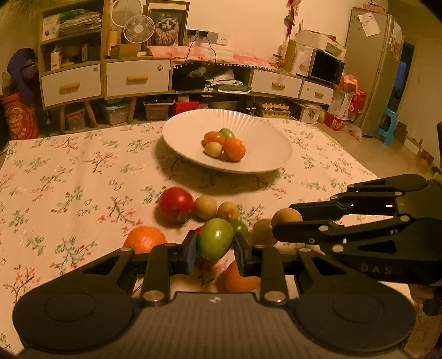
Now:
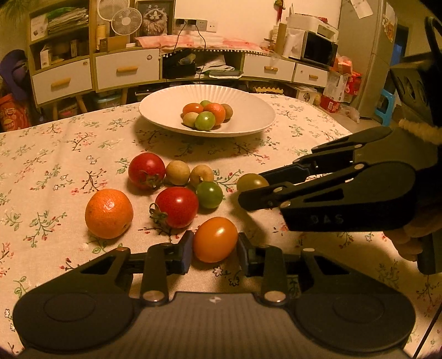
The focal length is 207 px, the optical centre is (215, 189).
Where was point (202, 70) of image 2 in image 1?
[211, 83]
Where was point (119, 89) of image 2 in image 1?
[127, 97]
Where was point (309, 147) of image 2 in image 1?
[320, 180]
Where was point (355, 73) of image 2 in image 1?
[359, 92]
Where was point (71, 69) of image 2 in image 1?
[81, 74]
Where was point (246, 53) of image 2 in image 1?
[255, 69]
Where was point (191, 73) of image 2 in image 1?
[201, 87]
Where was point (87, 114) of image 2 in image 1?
[103, 131]
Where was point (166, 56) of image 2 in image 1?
[176, 67]
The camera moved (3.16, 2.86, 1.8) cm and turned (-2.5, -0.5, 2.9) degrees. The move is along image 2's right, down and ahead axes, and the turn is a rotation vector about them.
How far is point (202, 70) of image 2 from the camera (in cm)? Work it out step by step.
Same point in image 1: (211, 83)
Lens distortion: too large to triangulate
Estimated depth ~ 111.9 cm
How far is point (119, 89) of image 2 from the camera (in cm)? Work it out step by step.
Same point in image 1: (127, 97)
Lens distortion: too large to triangulate
Estimated depth ~ 100.8 cm
